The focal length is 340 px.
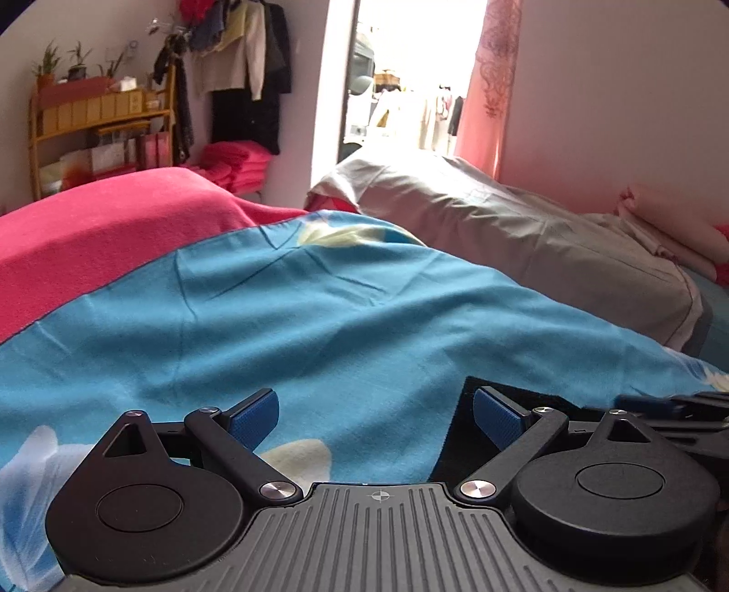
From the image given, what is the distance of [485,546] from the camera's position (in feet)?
0.151

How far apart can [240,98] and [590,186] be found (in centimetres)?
179.4

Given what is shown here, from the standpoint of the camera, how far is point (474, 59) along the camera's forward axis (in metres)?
1.126

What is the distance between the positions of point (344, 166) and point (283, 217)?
601 millimetres

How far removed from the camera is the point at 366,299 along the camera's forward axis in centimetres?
32.5

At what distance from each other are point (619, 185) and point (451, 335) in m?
1.292

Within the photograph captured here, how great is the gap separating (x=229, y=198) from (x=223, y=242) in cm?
7.1

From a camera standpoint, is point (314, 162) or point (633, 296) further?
point (314, 162)

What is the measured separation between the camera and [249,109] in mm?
1561

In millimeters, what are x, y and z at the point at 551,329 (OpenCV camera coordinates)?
(175, 21, 308)

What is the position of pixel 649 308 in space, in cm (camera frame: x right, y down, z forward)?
(65.3, 0.0, 61.9)

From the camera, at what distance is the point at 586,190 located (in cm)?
113.0

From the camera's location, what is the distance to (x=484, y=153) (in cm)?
130.6

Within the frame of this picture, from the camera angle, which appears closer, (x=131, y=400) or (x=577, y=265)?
(x=131, y=400)

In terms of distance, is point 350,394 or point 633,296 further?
point 633,296

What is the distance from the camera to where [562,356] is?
0.940ft

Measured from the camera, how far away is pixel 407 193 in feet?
2.767

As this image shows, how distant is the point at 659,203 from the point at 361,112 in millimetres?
1907

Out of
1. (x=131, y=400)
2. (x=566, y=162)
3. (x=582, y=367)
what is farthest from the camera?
(x=566, y=162)

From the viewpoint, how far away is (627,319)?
0.652 metres

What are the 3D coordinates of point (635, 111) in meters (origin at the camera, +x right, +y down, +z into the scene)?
(1.035, -0.790, 0.882)

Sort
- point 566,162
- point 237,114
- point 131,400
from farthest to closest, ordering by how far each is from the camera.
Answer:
1. point 237,114
2. point 566,162
3. point 131,400

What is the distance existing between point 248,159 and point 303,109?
40.6 centimetres
